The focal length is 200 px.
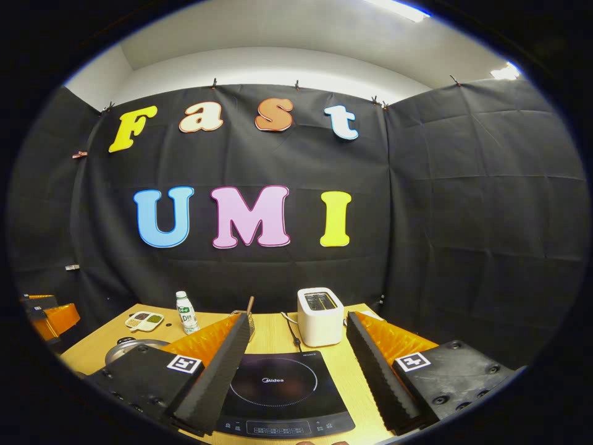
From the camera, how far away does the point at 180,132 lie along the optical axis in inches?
33.32

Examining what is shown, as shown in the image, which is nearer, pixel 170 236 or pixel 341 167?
pixel 170 236

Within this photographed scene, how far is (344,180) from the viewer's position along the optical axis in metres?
1.04

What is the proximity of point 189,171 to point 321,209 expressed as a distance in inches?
28.10

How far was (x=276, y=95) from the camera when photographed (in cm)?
99.0

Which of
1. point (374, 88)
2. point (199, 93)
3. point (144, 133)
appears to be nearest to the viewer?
point (144, 133)

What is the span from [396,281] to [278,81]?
1683 millimetres

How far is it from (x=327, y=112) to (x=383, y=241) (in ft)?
3.18

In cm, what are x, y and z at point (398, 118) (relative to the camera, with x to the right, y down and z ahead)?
(69.7, -81.6, 104.6)

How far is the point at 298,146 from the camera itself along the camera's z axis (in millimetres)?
997

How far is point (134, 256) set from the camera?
2.493 feet

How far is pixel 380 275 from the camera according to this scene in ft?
3.51

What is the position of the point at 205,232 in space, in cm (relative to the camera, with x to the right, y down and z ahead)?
(-43.9, 5.0, 88.4)

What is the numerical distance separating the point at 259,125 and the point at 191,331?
3.766 feet

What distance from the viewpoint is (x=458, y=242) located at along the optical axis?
2.236ft

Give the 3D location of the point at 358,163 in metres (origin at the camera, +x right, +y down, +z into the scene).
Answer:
(0.360, -0.391, 1.067)

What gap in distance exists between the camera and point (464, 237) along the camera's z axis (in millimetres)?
658

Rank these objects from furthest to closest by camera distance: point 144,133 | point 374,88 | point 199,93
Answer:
point 374,88 > point 199,93 > point 144,133

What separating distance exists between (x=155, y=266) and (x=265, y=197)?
0.70m

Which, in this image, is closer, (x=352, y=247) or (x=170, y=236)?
(x=170, y=236)

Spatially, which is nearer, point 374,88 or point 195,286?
point 195,286

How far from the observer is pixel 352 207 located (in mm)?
1038

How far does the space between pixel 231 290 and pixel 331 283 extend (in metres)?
0.52
